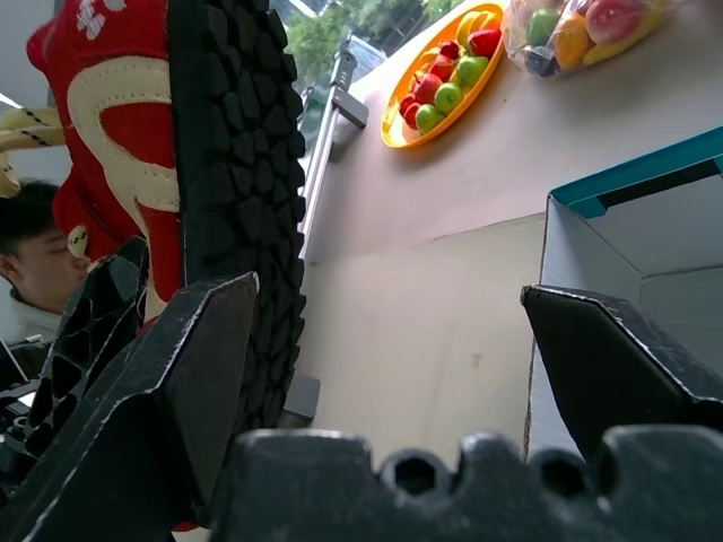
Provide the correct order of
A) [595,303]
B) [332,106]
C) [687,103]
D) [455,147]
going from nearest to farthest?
[595,303], [687,103], [455,147], [332,106]

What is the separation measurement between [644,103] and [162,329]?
0.35 metres

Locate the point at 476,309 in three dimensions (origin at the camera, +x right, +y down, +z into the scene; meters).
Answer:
(0.092, 0.029, 0.344)

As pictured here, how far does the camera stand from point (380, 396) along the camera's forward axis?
38.7 centimetres

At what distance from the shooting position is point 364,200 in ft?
1.94

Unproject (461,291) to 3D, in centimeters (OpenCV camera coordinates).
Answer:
(8.6, 1.6, 36.6)

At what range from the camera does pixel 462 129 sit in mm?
480

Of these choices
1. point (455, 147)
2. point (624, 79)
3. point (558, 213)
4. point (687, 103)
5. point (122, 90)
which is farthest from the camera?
point (455, 147)

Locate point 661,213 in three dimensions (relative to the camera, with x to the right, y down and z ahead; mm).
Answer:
(138, -26, 200)

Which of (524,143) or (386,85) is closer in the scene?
(524,143)

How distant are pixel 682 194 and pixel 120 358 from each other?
0.22 m

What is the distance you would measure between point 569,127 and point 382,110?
381 millimetres

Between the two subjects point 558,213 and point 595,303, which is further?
point 558,213

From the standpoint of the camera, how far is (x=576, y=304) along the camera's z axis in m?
0.08

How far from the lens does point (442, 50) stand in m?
0.55

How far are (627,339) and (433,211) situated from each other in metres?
0.39

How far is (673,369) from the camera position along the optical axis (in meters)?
0.06

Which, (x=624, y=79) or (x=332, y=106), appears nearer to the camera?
(x=624, y=79)

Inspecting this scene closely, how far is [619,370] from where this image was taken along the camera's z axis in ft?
0.23

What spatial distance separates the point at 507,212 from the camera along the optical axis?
0.36 metres

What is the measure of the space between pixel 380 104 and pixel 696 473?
2.354ft

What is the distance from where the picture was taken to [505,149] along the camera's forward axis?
407mm

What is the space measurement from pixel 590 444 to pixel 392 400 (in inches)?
12.03
